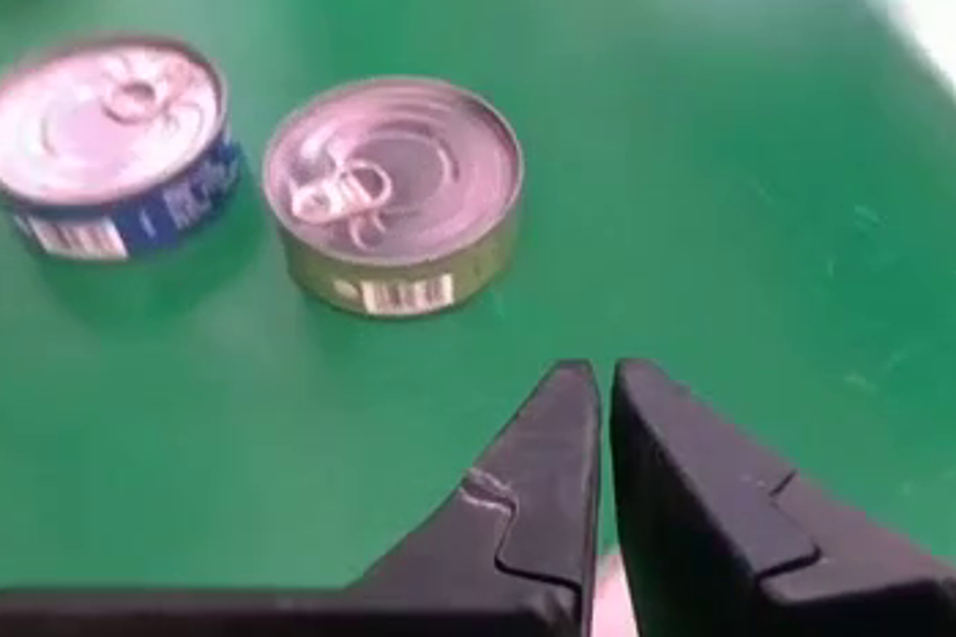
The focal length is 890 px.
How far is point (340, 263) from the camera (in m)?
0.274
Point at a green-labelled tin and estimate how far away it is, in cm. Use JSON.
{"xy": [391, 192], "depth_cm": 29.0}
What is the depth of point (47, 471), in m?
0.255
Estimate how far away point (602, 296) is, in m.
0.304
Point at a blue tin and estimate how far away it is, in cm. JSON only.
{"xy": [102, 148], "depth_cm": 29.5}
